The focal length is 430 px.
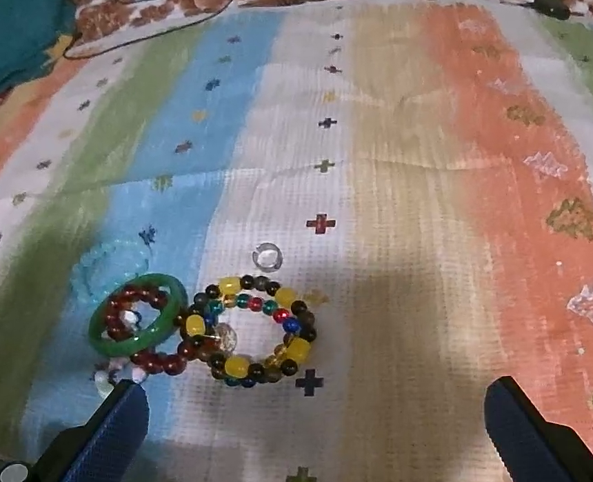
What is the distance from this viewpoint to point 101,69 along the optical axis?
1.881 feet

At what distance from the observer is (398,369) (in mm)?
226

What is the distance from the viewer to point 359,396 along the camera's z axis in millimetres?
218

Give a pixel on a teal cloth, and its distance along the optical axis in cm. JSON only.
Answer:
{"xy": [1, 27], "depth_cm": 65.9}

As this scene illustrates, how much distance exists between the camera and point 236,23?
1.937 ft

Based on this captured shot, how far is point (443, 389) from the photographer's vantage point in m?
0.21

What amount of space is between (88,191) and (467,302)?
0.35m

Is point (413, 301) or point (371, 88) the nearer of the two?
point (413, 301)

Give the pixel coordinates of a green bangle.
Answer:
(138, 324)

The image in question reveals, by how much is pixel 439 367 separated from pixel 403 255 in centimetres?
8.1

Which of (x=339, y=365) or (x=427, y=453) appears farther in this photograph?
(x=339, y=365)

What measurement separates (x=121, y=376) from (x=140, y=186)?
0.605 ft

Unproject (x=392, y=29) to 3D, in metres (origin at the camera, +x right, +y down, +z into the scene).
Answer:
(0.124, -0.285, 0.509)

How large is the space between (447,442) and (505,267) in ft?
0.40

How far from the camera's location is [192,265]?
0.30m

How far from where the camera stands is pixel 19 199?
0.40 metres

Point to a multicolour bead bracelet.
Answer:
[252,331]

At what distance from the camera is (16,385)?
250mm

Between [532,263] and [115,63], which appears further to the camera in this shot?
[115,63]

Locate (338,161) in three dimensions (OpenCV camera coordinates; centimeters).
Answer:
(3.3, -6.5, 33.9)

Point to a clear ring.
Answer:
(267,255)

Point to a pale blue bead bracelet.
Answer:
(111, 262)
